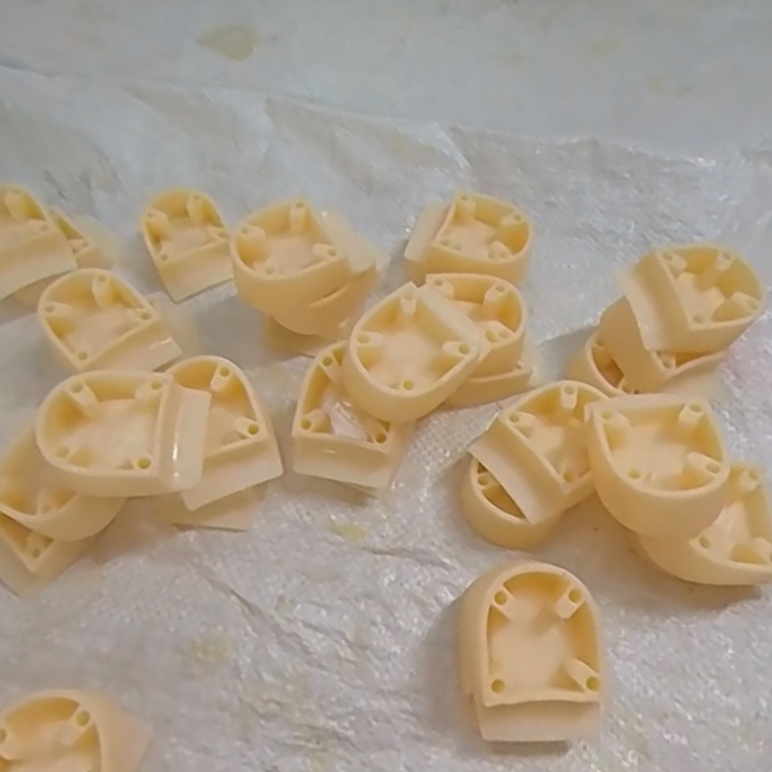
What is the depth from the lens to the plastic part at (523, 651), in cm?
23.9
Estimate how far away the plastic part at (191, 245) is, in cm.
35.4
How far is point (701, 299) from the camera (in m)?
0.281
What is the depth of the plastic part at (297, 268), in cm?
31.6
